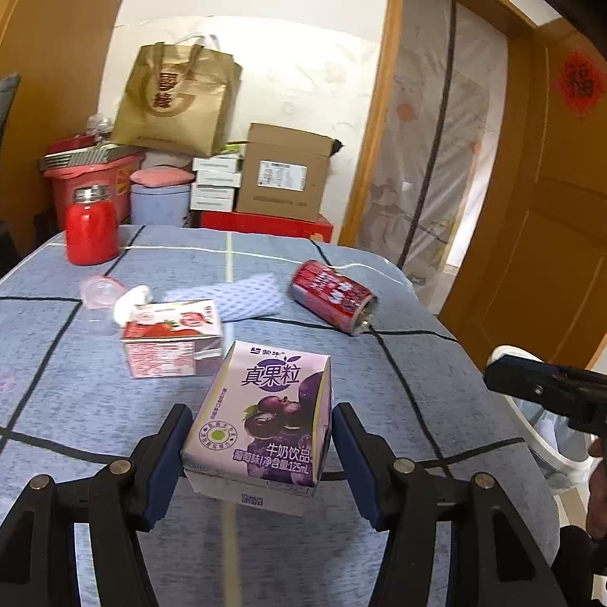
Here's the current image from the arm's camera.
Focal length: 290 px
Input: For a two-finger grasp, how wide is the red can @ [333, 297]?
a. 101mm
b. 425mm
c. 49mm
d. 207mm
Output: c.
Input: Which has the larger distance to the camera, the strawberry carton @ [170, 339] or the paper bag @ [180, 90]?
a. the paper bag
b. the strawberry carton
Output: a.
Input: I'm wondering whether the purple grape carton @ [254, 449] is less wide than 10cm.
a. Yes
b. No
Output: a.
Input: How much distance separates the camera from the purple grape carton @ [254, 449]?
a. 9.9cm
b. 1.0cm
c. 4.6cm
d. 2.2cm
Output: a.
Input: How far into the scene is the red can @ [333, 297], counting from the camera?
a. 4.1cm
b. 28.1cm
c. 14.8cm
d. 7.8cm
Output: b.
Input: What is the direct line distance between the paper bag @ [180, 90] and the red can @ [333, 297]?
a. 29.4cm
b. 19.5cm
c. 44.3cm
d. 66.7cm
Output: d.
